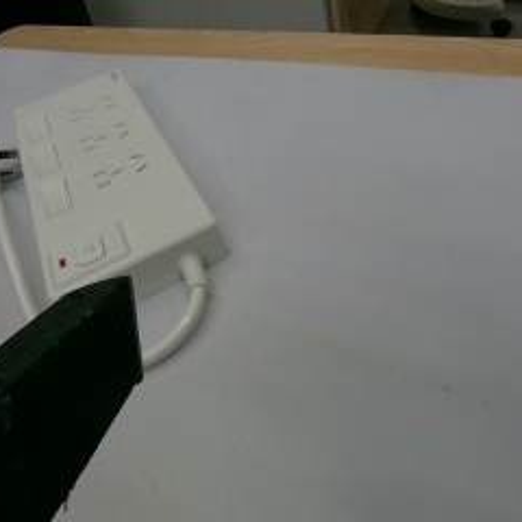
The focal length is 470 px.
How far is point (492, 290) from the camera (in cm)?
21.1
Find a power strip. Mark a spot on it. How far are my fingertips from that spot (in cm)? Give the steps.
Where the fingertips would meet: at (347, 288), depth ~ 11.2 cm
Power strip: at (122, 216), depth ~ 24.5 cm
Forward = object depth - fingertip depth = 24.5 - 11.2 = 13.3 cm
Right of the fingertips ~ -10.6 cm
Down from the fingertips ~ -2.9 cm
Distance = sqrt(forward**2 + right**2 + down**2) = sqrt(13.3**2 + (-10.6)**2 + (-2.9)**2) = 17.3 cm
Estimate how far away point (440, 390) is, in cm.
18.4
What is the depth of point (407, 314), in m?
0.209
